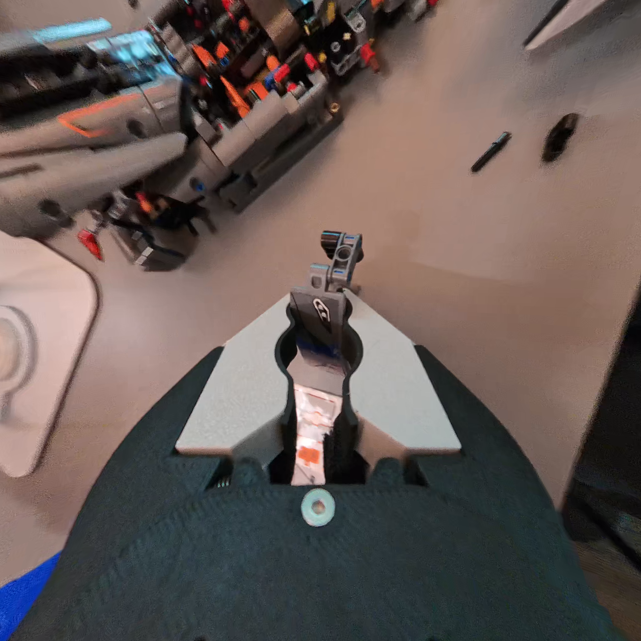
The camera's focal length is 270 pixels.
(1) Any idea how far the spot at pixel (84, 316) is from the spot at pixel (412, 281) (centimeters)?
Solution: 28.4
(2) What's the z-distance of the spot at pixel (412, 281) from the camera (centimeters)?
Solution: 17.6
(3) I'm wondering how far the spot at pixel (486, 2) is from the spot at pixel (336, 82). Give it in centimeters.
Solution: 9.5
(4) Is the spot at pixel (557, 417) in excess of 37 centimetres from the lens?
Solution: No.
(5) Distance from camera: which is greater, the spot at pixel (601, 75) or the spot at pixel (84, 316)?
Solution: spot at pixel (84, 316)
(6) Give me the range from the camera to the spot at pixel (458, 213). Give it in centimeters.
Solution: 16.8
